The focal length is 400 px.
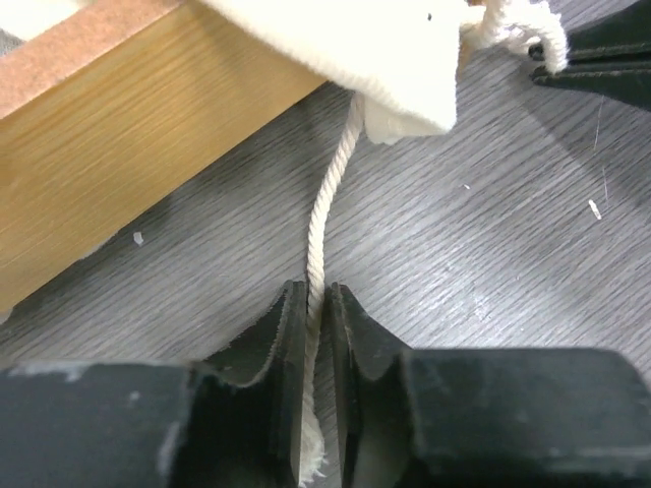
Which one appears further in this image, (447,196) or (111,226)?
(447,196)

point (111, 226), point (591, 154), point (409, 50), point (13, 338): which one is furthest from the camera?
point (591, 154)

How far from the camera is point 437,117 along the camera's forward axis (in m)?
0.079

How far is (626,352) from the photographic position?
15.2 cm

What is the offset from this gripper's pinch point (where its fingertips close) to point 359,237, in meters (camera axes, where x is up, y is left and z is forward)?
(0.022, -0.016, 0.009)

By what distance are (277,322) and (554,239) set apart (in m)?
0.122

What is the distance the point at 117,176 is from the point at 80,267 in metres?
0.084

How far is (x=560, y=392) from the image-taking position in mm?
32

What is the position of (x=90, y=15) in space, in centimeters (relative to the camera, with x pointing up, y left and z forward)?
(3.7, 3.7, 6.3)

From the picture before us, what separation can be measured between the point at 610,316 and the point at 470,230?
0.064m

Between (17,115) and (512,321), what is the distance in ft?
0.521

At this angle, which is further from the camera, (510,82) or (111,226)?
(510,82)

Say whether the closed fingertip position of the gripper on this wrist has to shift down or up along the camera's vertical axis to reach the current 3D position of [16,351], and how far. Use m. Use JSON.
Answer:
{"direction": "down", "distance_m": 0.021}

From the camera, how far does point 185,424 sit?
0.101ft

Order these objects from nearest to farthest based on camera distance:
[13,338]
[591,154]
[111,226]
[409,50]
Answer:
[409,50], [111,226], [13,338], [591,154]

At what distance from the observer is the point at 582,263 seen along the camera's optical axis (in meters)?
0.159

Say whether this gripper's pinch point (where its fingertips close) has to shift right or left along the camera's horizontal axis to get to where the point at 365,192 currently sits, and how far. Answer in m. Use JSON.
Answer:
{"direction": "right", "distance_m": 0.019}

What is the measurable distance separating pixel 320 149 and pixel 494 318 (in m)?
0.096

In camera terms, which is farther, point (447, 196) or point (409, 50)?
point (447, 196)

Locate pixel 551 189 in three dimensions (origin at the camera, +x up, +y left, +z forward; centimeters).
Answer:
(2.4, -9.4, 16.5)

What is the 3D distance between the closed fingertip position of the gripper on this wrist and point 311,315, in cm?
0.8

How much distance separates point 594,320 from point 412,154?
0.097m

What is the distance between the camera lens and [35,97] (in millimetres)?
60

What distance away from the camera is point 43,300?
5.90 inches

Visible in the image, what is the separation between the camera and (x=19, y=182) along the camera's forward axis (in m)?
0.071

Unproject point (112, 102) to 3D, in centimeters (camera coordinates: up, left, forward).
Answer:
(2.6, 3.8, 7.1)

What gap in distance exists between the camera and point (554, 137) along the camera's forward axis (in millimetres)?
170
